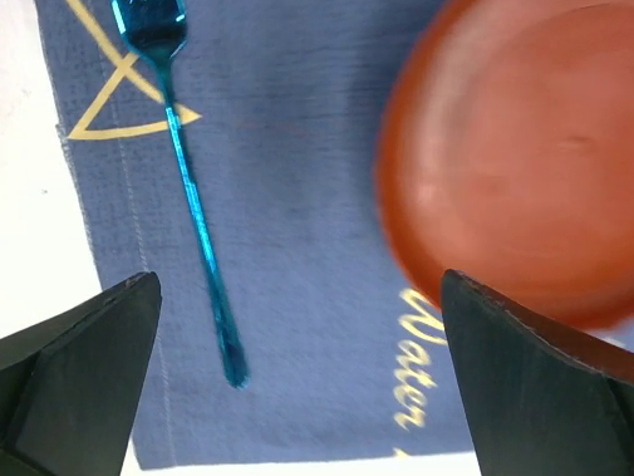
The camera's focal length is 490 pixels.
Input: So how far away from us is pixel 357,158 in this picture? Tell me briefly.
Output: Close to 19.9 centimeters.
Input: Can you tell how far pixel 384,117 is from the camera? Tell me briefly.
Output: Looks like 19.3 centimeters.
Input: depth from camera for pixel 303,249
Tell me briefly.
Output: Roughly 21.5 centimeters.
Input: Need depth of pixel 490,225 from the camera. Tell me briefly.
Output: Roughly 21.7 centimeters.
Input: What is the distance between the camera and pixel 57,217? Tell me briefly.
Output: About 20.2 centimeters.
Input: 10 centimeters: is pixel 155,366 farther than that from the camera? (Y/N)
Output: Y.
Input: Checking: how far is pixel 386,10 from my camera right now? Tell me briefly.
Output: Looks like 17.6 centimeters.
